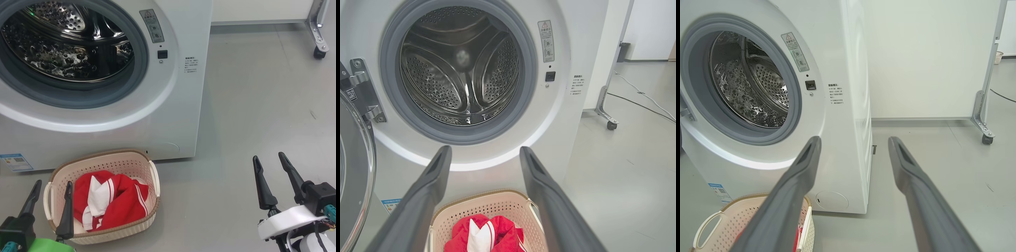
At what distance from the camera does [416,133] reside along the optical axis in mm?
391

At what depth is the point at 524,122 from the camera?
1.440 feet

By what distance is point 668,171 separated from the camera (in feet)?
2.62

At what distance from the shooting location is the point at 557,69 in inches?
15.09

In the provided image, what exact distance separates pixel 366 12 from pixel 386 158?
30.5 cm

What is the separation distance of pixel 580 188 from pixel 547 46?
1.870ft

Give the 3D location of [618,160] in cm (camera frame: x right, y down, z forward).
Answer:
(51.1, 16.3, 85.7)

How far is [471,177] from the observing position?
1.547 feet

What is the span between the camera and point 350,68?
28.1cm

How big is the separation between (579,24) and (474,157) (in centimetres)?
37.7

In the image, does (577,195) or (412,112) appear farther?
(577,195)

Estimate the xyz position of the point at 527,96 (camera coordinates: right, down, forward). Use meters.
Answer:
(0.043, -0.066, 0.398)

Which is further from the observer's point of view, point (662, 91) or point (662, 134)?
point (662, 91)

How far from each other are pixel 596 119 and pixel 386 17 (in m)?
1.24

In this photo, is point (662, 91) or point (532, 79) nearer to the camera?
point (532, 79)

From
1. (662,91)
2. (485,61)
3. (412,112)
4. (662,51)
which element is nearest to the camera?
(412,112)

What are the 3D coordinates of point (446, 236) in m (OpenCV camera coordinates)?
(-0.169, 0.306, 0.459)

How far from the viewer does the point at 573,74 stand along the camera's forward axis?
0.38 m

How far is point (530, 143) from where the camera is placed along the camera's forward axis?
1.500 feet

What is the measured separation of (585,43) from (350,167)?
47.6 centimetres

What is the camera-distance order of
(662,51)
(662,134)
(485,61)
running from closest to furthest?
(485,61), (662,134), (662,51)

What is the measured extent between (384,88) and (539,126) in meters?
0.36

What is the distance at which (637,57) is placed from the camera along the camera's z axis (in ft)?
9.71
